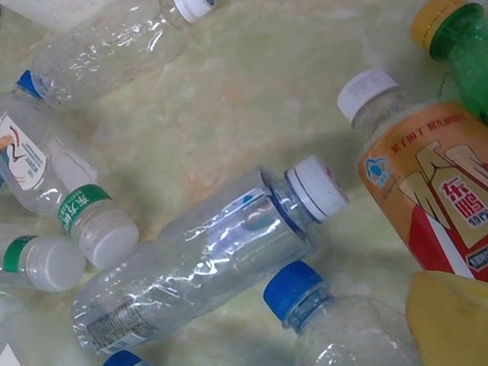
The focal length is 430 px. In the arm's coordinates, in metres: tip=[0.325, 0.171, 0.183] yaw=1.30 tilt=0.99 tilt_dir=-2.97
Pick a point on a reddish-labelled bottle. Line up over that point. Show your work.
Reddish-labelled bottle: pixel (443, 197)
Going straight down, the gripper lands at: (353, 308)
Gap right in the picture ≈ 0.049 m
Gap up in the picture ≈ 0.038 m
Picture right, in the arm's axes = (cos(yaw), sin(yaw)) = (cos(1.30), sin(1.30)) = (0.267, 0.964)
Picture up, in the arm's axes = (-sin(yaw), cos(yaw)) = (-0.964, 0.267)
Move = gap right × picture right + gap up × picture up = 0.049 × (0.267, 0.964) + 0.038 × (-0.964, 0.267) = (-0.024, 0.057) m
New position = tip + move = (0.325, 0.171) + (-0.024, 0.057) = (0.301, 0.228) m
Distance to move = √((-0.024)² + 0.057²) = 0.062 m
Lined up to begin with (within 0.02 m)? 0.062 ≥ 0.02, so no
